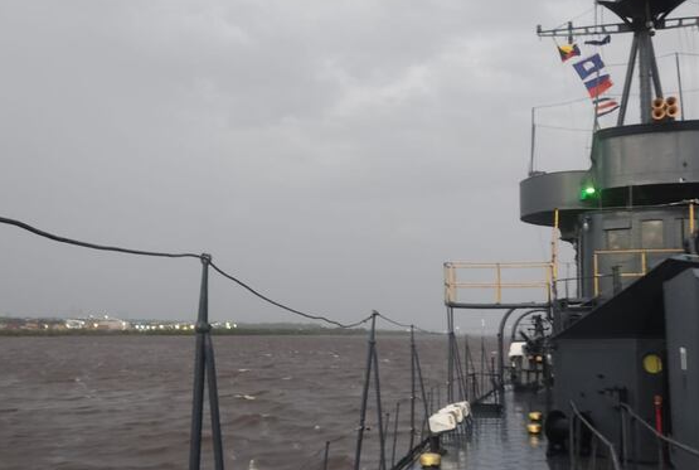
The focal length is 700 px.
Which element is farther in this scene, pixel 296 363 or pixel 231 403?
pixel 296 363

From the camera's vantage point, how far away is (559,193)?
1545 centimetres

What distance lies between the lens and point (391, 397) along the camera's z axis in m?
33.4

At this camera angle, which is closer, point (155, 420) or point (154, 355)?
point (155, 420)

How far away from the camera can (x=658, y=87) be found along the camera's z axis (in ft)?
54.3

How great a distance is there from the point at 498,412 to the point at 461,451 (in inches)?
183

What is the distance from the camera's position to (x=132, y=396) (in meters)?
34.2

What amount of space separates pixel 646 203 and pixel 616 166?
3.37 feet

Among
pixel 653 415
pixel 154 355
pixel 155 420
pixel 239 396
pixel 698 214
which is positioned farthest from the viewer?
pixel 154 355

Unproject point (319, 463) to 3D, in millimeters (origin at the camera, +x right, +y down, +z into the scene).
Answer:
(-805, 6115, 18999)

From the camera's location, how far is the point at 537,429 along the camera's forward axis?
1334 centimetres

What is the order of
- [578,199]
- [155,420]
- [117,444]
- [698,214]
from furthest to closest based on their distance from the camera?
[155,420] → [117,444] → [578,199] → [698,214]

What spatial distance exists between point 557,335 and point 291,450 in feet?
39.2

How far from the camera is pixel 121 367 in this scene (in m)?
55.4

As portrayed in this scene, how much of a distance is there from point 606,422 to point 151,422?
62.7ft

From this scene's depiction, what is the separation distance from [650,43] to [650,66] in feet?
2.06

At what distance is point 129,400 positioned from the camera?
107ft

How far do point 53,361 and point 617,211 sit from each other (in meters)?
61.7

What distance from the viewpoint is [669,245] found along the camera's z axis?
40.0 ft

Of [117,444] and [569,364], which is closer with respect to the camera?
[569,364]

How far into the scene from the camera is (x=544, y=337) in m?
18.1

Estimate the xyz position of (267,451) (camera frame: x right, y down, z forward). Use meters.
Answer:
(-2.42, 6.41, 20.96)

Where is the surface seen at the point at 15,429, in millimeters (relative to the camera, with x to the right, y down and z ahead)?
(-11657, 6767, 24870)
